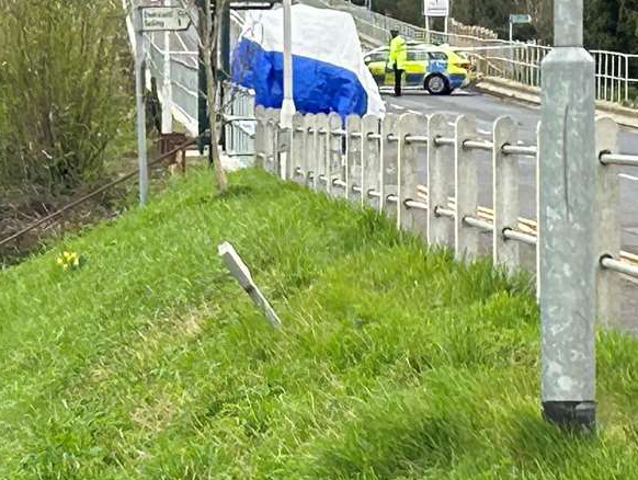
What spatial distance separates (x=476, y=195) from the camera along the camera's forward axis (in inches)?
519

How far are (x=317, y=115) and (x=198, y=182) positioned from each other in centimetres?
663

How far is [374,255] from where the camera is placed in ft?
43.5

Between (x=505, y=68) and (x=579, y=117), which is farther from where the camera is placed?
(x=505, y=68)

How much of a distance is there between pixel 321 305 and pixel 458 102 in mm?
45908

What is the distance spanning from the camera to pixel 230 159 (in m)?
34.1

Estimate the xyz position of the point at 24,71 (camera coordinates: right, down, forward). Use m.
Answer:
(-6.76, -3.86, 39.18)

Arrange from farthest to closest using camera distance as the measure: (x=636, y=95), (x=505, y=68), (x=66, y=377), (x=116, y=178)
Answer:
(x=505, y=68) → (x=636, y=95) → (x=116, y=178) → (x=66, y=377)

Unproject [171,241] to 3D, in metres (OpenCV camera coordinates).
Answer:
(-1.72, 0.02, 20.03)

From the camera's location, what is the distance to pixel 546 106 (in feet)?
23.2

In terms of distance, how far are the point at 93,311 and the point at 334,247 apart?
377 centimetres

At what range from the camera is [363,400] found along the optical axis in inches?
340

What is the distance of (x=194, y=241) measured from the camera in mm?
18699

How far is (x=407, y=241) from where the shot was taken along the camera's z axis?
13766mm

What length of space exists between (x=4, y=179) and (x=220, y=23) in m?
10.9

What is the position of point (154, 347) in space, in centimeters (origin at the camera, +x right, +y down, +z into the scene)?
(-131, 85, 1374)

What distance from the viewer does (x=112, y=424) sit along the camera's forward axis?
12081 mm

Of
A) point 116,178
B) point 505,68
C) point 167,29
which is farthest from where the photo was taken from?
point 505,68

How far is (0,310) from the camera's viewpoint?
23133mm

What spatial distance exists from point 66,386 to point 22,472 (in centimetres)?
291

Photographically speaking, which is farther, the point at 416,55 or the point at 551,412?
the point at 416,55

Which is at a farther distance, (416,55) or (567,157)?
(416,55)

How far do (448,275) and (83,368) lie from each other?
15.1 ft
